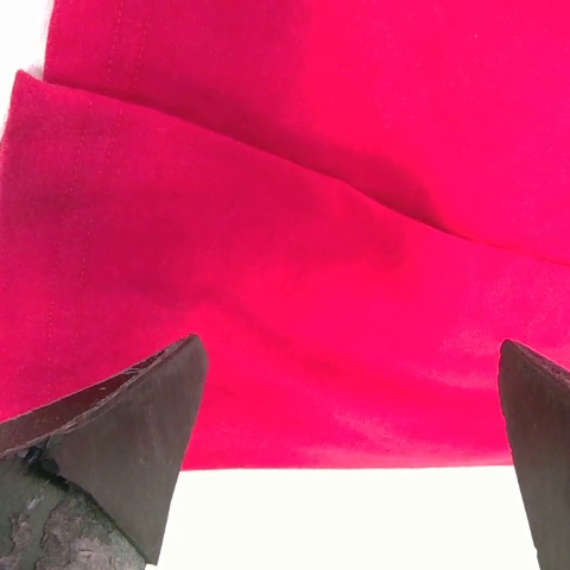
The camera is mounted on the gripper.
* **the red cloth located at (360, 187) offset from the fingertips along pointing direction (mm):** 56
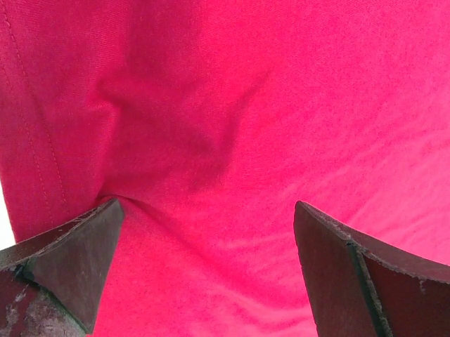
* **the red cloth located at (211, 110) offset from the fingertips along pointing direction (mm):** 42
